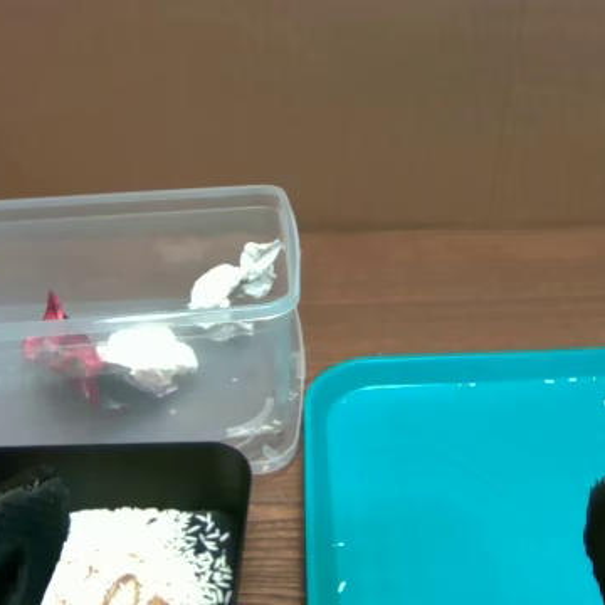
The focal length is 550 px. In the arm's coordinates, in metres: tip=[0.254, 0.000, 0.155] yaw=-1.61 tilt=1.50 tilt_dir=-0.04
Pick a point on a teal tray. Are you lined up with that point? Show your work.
Teal tray: at (548, 454)
Where the gripper would land if it went straight down: below the picture
Error right in the picture ~ 0.129 m
Error up in the picture ~ 0.166 m
Picture right, in the arm's axes = (cos(yaw), sin(yaw)) = (cos(-1.61), sin(-1.61)) = (-0.039, -0.999)
Picture up, in the arm's axes = (-sin(yaw), cos(yaw)) = (0.999, -0.039)
Move = error right * picture right + error up * picture up = 0.129 * (-0.039, -0.999) + 0.166 * (0.999, -0.039) = (0.161, -0.135) m
Goal = tip + move = (0.254, 0.000) + (0.161, -0.135) = (0.415, -0.135) m
Length of the move = sqrt(0.161**2 + (-0.135)**2) = 0.210 m
Lined up (within 0.02 m)? 0.210 >= 0.02, so no
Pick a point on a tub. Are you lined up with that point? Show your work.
Tub: at (278, 320)
Where the gripper would land if it went straight down: below the picture
Error right in the picture ~ -0.025 m
Error up in the picture ~ 0.166 m
Picture right, in the arm's axes = (cos(yaw), sin(yaw)) = (cos(-1.61), sin(-1.61)) = (-0.039, -0.999)
Picture up, in the arm's axes = (-sin(yaw), cos(yaw)) = (0.999, -0.039)
Move = error right * picture right + error up * picture up = -0.025 * (-0.039, -0.999) + 0.166 * (0.999, -0.039) = (0.167, 0.019) m
Goal = tip + move = (0.254, 0.000) + (0.167, 0.019) = (0.421, 0.019) m
Length of the move = sqrt(0.167**2 + 0.019**2) = 0.168 m
Lined up (within 0.02 m)? 0.168 >= 0.02, so no
